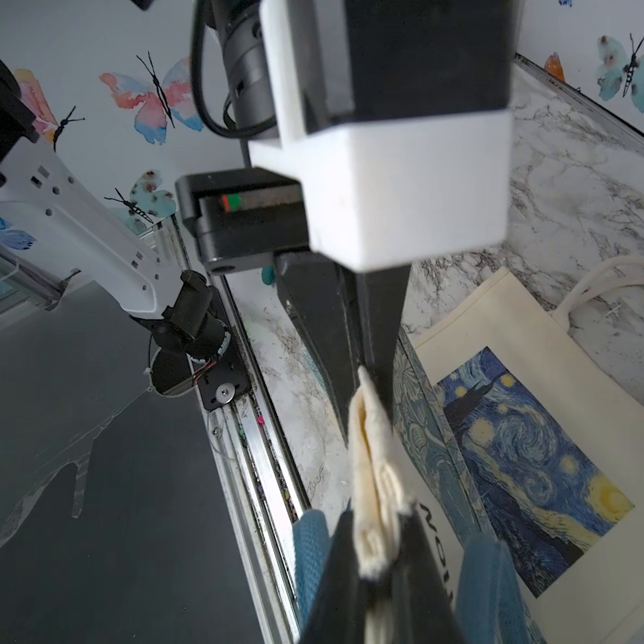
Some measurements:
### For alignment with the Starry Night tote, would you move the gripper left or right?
right

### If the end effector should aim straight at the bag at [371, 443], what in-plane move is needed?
0 mm to the right, 16 mm up

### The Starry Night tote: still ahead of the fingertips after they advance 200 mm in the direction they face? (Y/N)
Y

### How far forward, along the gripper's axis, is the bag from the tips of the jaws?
roughly 14 mm

